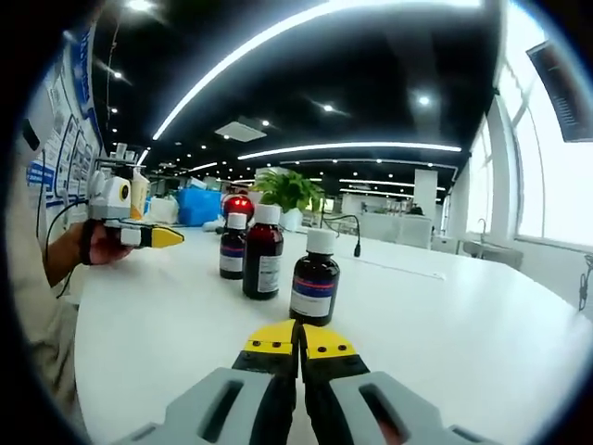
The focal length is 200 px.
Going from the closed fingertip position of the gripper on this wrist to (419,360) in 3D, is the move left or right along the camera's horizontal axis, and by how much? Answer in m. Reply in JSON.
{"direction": "right", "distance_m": 0.090}

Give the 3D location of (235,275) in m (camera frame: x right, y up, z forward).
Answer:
(-0.107, -0.072, 0.278)

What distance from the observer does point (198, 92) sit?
88.79 inches

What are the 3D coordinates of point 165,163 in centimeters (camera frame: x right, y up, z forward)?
(-473.1, 218.7, 506.7)

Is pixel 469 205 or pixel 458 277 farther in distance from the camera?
pixel 469 205

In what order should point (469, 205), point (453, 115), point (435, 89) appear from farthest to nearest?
point (469, 205), point (453, 115), point (435, 89)

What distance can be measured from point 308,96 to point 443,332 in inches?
137.86

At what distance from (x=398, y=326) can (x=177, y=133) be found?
19.133 ft

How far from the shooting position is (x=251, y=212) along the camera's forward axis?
0.536 metres

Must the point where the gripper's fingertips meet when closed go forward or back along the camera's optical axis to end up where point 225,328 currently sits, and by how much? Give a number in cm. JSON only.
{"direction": "forward", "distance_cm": 3.0}

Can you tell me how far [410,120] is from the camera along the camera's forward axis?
9.088 ft

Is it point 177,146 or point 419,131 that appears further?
point 177,146

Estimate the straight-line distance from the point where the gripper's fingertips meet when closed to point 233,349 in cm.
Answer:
8.3

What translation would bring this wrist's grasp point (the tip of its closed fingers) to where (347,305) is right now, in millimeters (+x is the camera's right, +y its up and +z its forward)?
(44, -47, 115)

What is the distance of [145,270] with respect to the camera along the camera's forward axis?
234 millimetres

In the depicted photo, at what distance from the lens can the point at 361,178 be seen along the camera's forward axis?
5.131 metres

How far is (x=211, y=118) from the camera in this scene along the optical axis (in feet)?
11.314

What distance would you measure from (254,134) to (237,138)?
0.521 meters

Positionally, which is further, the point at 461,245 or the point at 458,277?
the point at 461,245

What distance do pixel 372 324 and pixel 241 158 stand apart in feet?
18.729

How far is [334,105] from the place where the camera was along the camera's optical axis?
2.888 metres

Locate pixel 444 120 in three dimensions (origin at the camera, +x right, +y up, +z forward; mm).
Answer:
(2460, 1917, 2440)

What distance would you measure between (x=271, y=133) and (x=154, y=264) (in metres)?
4.495

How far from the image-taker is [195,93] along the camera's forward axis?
7.419 ft

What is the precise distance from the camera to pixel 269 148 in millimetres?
4826

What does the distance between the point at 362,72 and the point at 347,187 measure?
337.5 cm

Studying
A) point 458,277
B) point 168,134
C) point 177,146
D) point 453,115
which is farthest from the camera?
point 177,146
